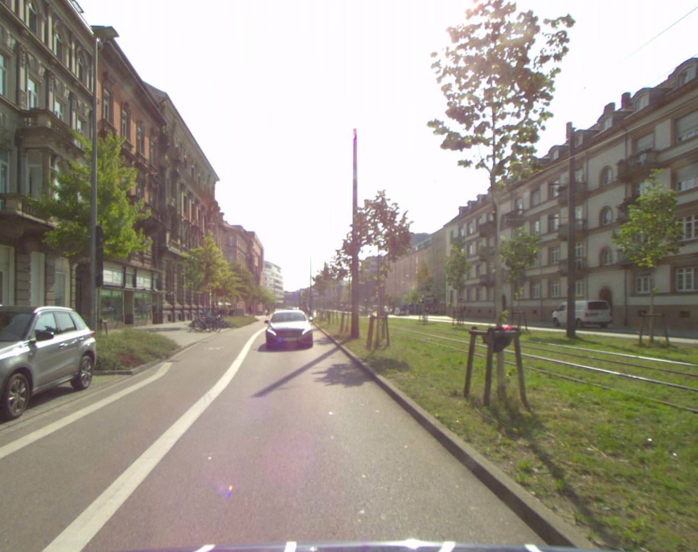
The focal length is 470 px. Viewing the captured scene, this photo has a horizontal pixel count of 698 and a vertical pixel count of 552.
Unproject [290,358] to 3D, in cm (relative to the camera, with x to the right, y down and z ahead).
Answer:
(-202, 271, 1493)

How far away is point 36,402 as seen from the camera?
6533mm

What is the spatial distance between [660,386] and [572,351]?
7719mm

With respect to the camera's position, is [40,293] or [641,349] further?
[40,293]

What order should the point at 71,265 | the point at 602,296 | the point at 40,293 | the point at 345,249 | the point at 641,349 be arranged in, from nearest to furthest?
the point at 641,349, the point at 40,293, the point at 71,265, the point at 345,249, the point at 602,296

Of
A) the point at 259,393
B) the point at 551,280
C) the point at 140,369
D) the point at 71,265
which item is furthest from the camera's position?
the point at 551,280

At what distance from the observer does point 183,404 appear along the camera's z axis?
790 cm

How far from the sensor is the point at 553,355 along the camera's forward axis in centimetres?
1658

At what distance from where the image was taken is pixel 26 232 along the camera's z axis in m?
17.8

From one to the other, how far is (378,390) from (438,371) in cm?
342

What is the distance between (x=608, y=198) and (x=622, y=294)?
25.3 feet

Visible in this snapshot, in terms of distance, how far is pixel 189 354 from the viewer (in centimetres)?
1657

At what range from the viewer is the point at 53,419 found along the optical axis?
673cm

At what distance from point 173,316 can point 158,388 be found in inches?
1290

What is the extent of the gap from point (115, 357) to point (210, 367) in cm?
263

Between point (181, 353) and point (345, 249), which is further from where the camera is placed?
point (345, 249)

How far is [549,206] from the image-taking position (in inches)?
1920

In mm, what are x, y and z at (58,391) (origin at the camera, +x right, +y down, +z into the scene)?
(-4974, 1959, 7233)

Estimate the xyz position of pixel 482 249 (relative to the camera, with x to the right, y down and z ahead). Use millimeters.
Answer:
(16389, -3138, 63030)

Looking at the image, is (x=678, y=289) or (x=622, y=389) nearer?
(x=622, y=389)

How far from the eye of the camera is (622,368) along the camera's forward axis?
43.6 feet

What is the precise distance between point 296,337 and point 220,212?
51998mm

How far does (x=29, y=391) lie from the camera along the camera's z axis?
6359 millimetres
